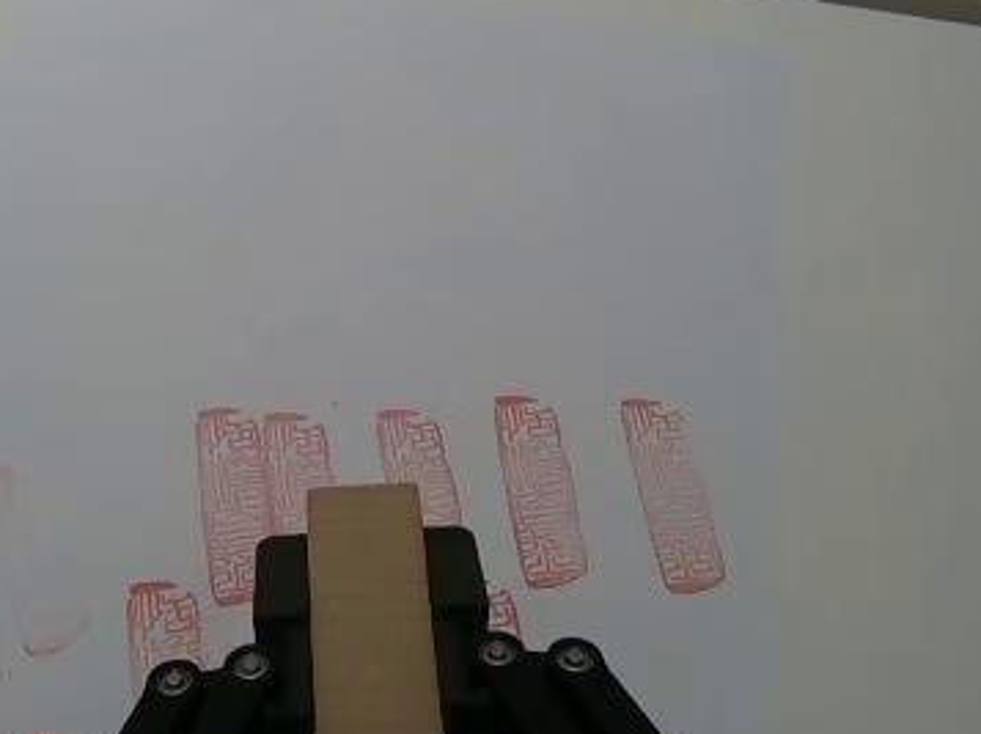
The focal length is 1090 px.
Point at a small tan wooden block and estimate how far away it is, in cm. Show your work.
Location: (375, 669)
Edges: (311, 635), (429, 630)
Apparent span = sqrt((429 - 311)**2 + (635 - 630)**2) = 118 px
True span ~ 1.7 cm
Depth = focal length * true span / apparent span = 1090 * 1.7 / 118 = 15.7 cm
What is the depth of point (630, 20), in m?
0.299
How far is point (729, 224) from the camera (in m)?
0.252
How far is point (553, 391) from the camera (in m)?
0.224
